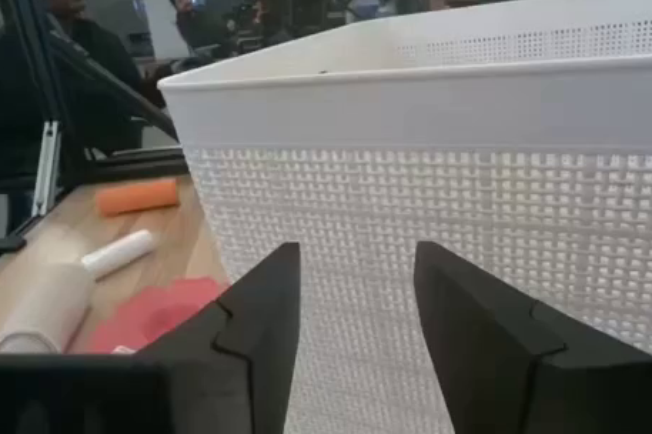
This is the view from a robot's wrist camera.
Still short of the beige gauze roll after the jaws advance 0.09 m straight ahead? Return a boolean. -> true
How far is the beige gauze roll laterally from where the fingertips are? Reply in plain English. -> Estimate: 0.223 m to the left.
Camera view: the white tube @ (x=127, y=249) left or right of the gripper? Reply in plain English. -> Left, no doubt.
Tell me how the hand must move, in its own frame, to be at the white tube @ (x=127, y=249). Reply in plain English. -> The gripper should go 0.213 m to the left, 0.189 m down and 0.342 m forward.
